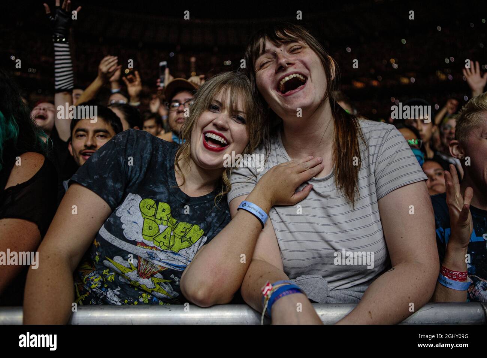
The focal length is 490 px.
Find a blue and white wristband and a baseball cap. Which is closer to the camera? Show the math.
Blue and white wristband: pixel (453, 283), depth ≈ 117.6 cm
Baseball cap: pixel (178, 87), depth ≈ 216.2 cm
Comparison: 117.6 < 216.2
Answer: blue and white wristband
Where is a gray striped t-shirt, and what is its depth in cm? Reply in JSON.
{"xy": [336, 213], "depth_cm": 120.8}
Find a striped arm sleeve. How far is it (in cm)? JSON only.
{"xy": [63, 67], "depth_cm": 196.2}
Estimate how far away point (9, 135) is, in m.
1.257
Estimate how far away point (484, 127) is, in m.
1.321
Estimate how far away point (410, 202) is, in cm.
113.7
